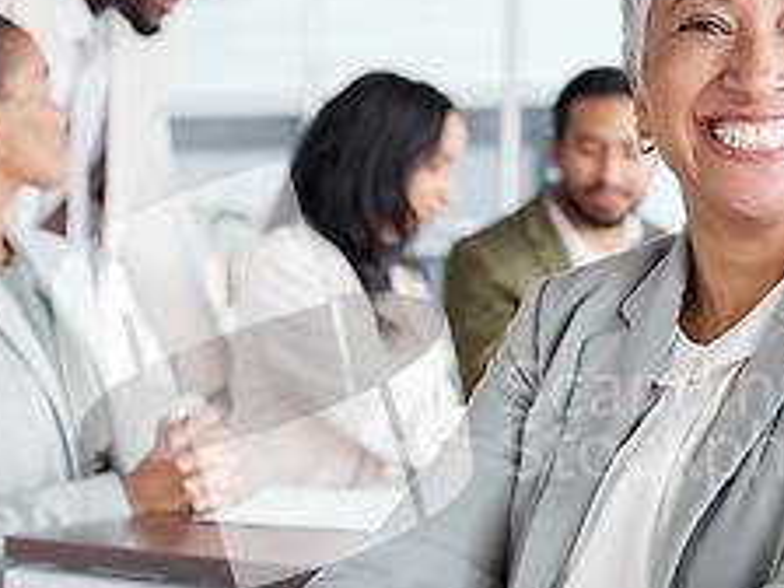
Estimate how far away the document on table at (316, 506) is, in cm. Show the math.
Opposite edges: (207, 514), (390, 519)
Actual size: about 19.3 cm
Size in the image = sqrt((390 - 207)^2 + (519 - 514)^2) = 183 px
Focal length: about 1670 px
Depth = focal length * actual size / size in the image = 1670 * 19.3 / 183 = 176.1 cm
